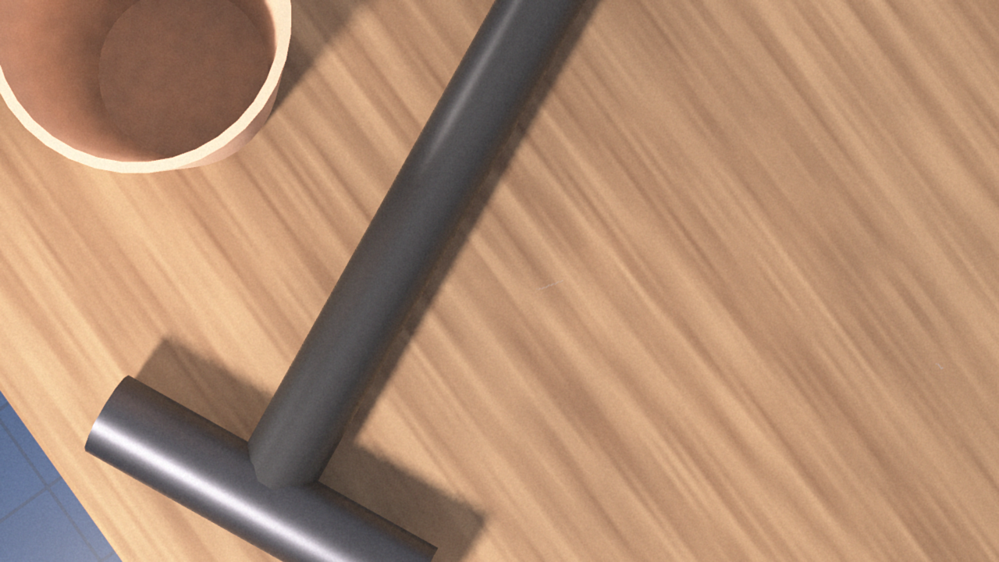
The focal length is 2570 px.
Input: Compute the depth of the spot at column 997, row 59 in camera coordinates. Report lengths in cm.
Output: ~81.5 cm
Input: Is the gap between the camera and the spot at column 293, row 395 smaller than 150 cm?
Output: Yes
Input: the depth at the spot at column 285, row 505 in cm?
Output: ~78.1 cm
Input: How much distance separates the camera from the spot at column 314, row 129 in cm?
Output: ~81.4 cm
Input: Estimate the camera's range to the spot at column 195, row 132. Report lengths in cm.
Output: ~81.0 cm
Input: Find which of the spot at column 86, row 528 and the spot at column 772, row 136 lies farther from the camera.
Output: The spot at column 86, row 528
